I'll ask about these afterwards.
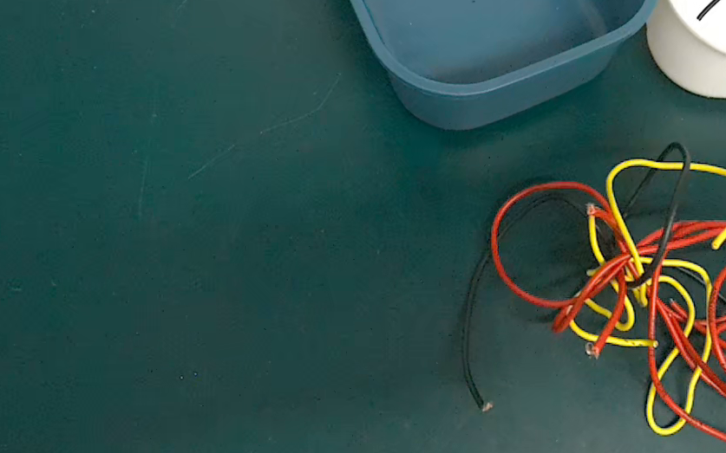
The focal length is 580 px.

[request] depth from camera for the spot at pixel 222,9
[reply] 38.6 cm
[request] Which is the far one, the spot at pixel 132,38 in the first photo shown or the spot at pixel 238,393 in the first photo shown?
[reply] The spot at pixel 132,38 in the first photo shown
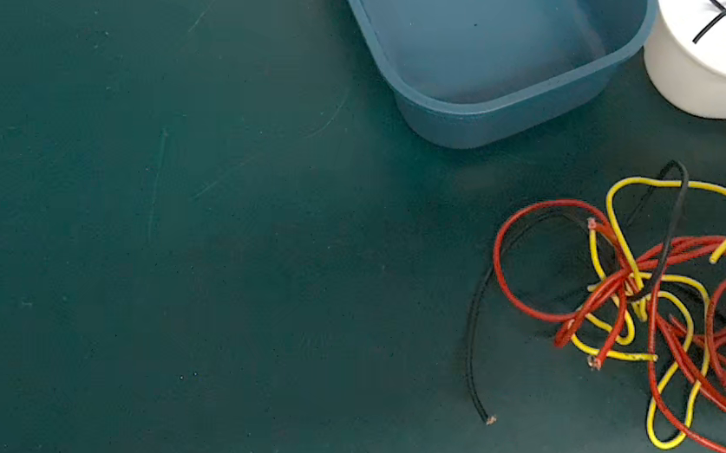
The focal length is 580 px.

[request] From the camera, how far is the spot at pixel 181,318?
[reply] 34.1 cm
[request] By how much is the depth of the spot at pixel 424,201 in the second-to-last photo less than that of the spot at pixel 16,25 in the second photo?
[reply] 8.8 cm
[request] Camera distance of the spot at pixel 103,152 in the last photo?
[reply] 37.9 cm
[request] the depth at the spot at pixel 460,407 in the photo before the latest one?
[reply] 29.7 cm
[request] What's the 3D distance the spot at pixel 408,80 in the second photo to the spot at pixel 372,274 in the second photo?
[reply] 11.7 cm
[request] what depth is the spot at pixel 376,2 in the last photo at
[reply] 38.5 cm
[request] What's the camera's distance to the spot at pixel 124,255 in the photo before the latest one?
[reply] 34.6 cm
